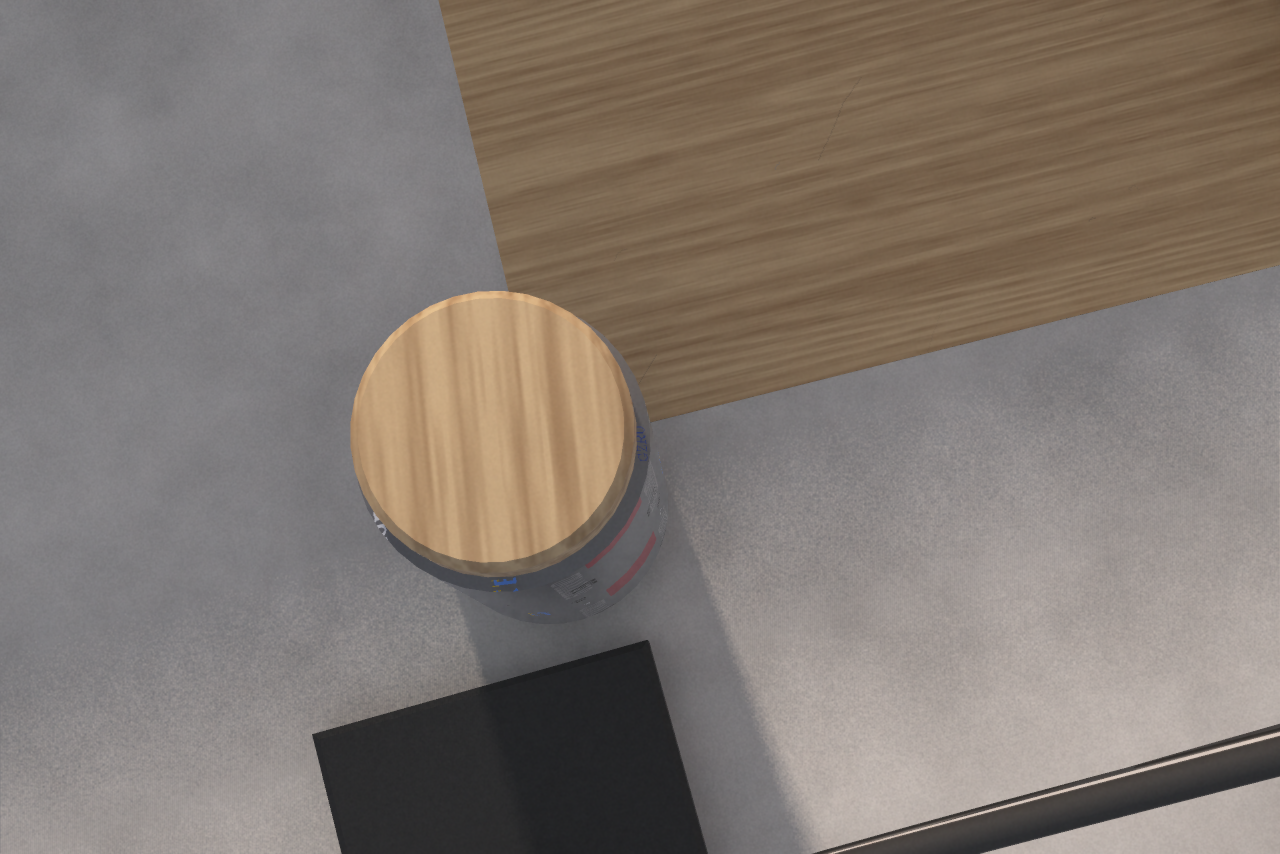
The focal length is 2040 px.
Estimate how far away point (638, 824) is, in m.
0.540
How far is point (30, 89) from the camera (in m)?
0.595
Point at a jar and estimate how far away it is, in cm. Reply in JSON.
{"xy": [511, 456], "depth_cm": 42.5}
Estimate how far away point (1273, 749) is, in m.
0.332
